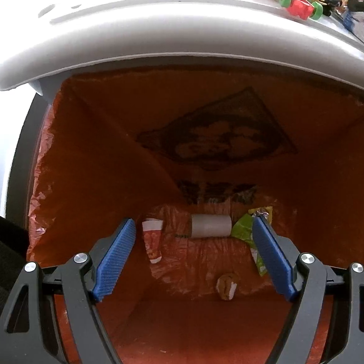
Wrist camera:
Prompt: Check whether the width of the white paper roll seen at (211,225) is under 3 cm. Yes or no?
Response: No.

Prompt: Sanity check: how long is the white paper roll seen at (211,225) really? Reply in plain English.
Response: In real life, the white paper roll seen at (211,225) is about 7.6 cm long.

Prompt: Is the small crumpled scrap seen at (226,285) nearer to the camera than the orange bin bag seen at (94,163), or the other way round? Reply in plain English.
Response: Of the orange bin bag seen at (94,163) and the small crumpled scrap seen at (226,285), the lower depth value goes to the orange bin bag.

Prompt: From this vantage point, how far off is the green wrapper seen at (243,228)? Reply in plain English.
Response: The distance from the camera to the green wrapper seen at (243,228) is 35.0 cm.

